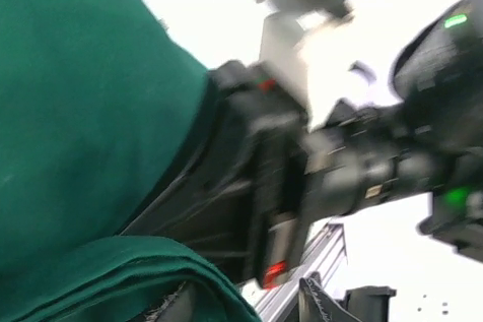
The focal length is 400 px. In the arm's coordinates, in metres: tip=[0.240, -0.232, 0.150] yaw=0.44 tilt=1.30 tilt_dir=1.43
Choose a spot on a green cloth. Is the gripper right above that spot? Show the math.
Green cloth: at (70, 98)
Spot straight below the gripper: (210, 281)
Offset right in the picture ≈ -0.013 m
Offset up in the picture ≈ 0.082 m
Picture right, in the arm's axes = (cos(yaw), sin(yaw)) = (cos(0.44), sin(0.44)) = (0.905, 0.426)
Picture up, in the arm's axes = (-sin(yaw), cos(yaw)) = (-0.426, 0.905)
Move = offset right × picture right + offset up × picture up = -0.013 × (0.905, 0.426) + 0.082 × (-0.426, 0.905) = (-0.047, 0.069) m
Target = tip + move = (0.240, -0.232) + (-0.047, 0.069) = (0.193, -0.163) m
Length of the move = √((-0.047)² + 0.069²) = 0.083 m
Lined up (within 0.02 m)? 0.083 ≥ 0.02, so no
